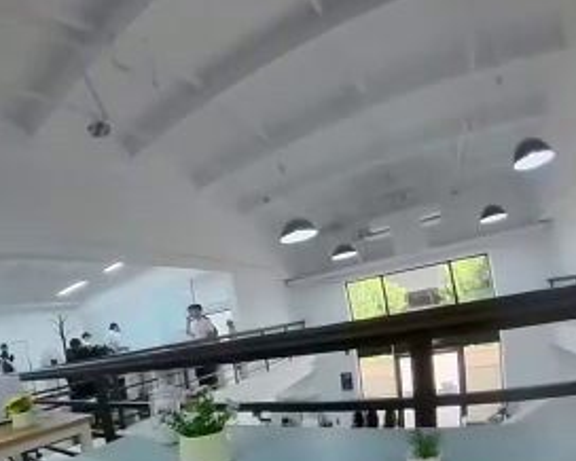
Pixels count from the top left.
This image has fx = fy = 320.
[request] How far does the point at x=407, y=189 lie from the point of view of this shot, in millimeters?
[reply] roughly 6109 mm
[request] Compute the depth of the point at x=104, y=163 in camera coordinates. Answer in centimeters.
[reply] roughly 368.2 cm
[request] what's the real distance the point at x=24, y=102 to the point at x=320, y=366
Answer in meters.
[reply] roughly 6.726 m
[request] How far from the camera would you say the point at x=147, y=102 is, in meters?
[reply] roughly 3.502 m
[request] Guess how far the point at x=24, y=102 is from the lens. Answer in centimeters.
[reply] roughly 253.3 cm
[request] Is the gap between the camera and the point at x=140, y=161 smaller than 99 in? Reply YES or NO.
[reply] NO
